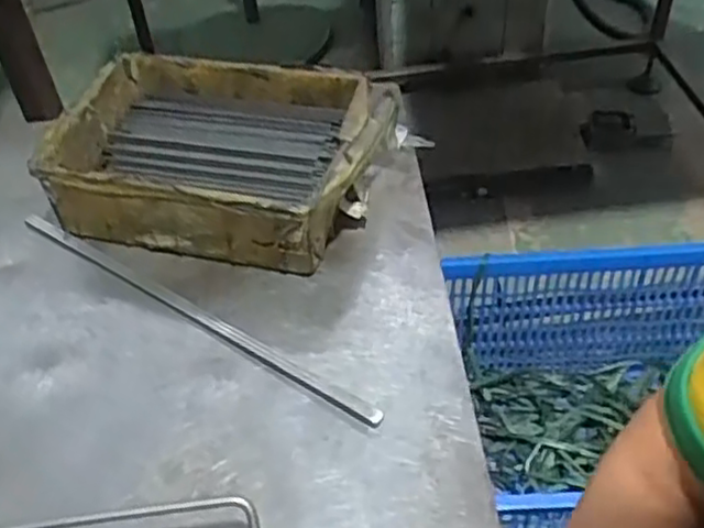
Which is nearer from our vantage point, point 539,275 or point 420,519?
point 420,519

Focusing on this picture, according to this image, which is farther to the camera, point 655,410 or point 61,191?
point 61,191

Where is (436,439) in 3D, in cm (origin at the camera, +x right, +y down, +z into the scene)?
(5.5, 11.4, 50.7)

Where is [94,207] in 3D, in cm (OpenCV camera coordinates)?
(-20.4, -4.5, 60.6)

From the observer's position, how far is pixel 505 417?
1290mm

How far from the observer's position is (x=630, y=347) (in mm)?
1349

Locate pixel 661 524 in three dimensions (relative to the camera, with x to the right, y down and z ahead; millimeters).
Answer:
(133, 112, 338)

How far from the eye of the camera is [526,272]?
1.213m

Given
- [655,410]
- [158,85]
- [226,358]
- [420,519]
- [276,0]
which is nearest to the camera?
[655,410]

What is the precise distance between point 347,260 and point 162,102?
0.250m

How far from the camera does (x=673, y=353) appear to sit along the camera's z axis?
1.346 m

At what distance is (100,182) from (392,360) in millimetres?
258

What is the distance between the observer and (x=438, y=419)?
1.703ft

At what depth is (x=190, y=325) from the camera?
22.53 inches

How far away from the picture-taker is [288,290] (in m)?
0.593

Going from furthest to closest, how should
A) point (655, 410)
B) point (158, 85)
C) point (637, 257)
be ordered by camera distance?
point (637, 257)
point (158, 85)
point (655, 410)

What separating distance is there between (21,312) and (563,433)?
91.1 cm

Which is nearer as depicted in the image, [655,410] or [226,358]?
[655,410]

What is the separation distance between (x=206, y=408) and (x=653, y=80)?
204.5 centimetres

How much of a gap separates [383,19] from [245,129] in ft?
3.509

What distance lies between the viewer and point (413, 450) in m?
0.502

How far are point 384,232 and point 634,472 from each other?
32.4 cm

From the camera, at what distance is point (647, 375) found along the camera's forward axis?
1357 mm
